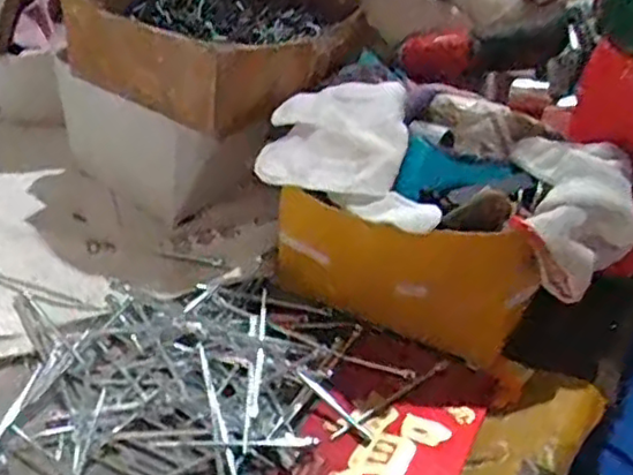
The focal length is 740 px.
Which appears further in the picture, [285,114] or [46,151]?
[46,151]

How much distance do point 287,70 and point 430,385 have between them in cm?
21.9

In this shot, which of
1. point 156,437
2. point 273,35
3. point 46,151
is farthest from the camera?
point 46,151

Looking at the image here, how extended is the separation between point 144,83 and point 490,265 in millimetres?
247

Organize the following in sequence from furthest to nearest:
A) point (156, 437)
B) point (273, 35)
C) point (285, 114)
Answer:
1. point (273, 35)
2. point (285, 114)
3. point (156, 437)

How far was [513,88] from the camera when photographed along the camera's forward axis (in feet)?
2.10

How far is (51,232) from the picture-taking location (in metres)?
0.53

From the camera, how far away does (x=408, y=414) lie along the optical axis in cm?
41.9

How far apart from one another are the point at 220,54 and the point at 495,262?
0.20 m

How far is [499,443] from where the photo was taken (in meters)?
0.41

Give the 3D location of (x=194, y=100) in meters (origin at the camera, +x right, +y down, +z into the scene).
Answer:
(-0.076, -0.085, 0.457)

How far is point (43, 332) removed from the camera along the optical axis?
45.5cm

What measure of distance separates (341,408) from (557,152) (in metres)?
0.20

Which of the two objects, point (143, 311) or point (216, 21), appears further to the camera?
point (216, 21)

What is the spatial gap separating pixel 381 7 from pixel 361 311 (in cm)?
35.5

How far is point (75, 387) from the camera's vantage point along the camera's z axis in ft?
1.40

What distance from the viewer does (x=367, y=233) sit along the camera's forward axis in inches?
16.83

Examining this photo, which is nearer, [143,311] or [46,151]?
[143,311]

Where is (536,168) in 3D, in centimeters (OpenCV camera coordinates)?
(13.4, -4.2, 45.1)

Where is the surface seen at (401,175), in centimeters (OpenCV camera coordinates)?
(5.1, -3.7, 44.3)

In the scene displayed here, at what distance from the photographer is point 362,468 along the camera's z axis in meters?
0.39

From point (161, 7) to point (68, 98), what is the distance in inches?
3.95

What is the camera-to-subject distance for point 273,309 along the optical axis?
0.47 metres
